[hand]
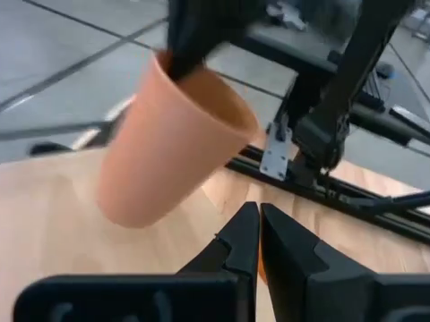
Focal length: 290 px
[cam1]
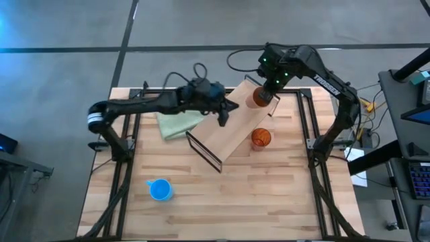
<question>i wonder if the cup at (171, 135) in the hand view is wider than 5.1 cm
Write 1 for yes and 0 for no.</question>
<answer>1</answer>
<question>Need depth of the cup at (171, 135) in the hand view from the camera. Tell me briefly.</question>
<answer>Looks like 17.1 cm.</answer>
